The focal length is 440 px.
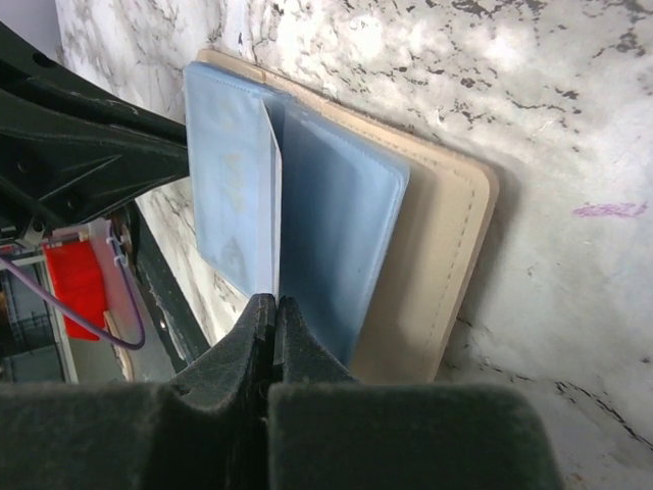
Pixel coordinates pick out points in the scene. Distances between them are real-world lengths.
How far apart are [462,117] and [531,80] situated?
0.054 ft

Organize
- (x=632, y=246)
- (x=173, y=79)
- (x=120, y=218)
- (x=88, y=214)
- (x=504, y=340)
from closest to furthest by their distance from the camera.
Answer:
(x=632, y=246) → (x=504, y=340) → (x=88, y=214) → (x=173, y=79) → (x=120, y=218)

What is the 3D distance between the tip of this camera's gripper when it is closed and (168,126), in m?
0.115

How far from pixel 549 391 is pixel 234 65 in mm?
157

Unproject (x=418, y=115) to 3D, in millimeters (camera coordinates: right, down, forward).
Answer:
(22, -31, 109)

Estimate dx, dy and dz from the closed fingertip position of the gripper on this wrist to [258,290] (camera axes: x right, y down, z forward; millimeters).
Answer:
(-10, -2, 22)

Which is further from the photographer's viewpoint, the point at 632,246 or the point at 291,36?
the point at 291,36

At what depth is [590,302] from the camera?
0.087m

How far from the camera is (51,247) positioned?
31.14 inches

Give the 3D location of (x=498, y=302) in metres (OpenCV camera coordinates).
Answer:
(0.039, 0.013, 0.103)

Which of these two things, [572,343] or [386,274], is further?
[386,274]

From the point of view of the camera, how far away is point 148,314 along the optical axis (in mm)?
473

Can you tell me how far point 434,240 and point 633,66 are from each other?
0.049 metres

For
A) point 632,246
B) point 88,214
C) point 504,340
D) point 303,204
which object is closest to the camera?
point 632,246

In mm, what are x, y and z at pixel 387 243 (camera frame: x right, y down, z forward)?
(15, 0, 115)

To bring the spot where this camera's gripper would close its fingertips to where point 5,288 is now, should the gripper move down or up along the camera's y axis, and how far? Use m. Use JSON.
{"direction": "down", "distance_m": 0.222}

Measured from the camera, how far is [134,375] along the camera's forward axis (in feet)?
2.396

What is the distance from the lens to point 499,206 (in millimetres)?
97

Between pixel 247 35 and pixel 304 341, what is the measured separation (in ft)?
0.409

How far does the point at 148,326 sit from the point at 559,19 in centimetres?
49.5

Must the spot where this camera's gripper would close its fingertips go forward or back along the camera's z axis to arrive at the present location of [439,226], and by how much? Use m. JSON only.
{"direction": "back", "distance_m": 0.043}

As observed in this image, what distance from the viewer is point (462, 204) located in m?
0.099

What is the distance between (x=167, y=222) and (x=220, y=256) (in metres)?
0.141

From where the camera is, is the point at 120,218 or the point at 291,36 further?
the point at 120,218

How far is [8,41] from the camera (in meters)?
0.184

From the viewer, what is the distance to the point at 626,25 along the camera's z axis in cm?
7.2

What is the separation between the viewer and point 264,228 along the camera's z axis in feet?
0.502
